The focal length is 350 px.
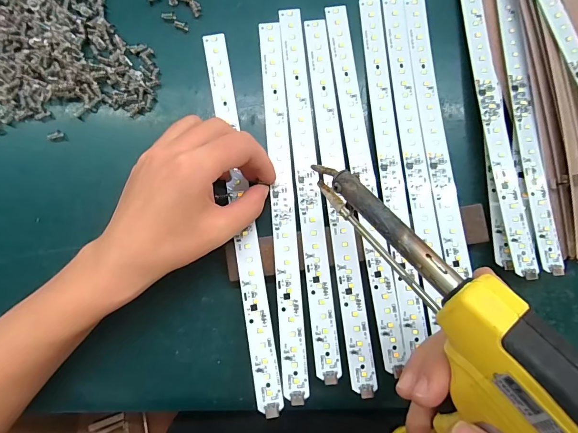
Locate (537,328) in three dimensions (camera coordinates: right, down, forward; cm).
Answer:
(9.9, 4.5, 13.9)

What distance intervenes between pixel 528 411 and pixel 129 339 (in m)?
0.251

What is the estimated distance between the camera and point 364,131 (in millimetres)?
272

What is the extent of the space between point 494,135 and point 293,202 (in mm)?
164

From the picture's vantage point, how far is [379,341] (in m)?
0.244

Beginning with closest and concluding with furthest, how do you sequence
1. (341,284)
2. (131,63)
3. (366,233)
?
(366,233) → (341,284) → (131,63)

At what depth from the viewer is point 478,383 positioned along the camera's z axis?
0.152m

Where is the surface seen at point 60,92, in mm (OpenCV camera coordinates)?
(-178, -97, 273)

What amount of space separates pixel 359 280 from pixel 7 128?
299 millimetres

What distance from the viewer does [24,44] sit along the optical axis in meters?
0.276

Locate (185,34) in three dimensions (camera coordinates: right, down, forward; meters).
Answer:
(-0.085, -0.149, 0.285)

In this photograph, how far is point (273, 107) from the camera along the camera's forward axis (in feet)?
0.908

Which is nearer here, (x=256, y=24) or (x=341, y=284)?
(x=341, y=284)

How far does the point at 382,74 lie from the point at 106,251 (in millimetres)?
240

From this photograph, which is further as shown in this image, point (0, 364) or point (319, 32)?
point (319, 32)

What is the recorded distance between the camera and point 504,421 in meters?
0.148

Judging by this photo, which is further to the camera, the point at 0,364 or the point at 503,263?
the point at 503,263

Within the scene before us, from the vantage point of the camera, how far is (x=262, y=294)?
249mm

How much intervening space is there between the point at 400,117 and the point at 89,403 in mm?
322

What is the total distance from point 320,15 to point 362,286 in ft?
0.718

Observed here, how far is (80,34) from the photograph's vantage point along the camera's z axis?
10.90 inches

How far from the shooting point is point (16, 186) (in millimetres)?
280

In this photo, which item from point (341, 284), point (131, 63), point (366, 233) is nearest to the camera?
point (366, 233)
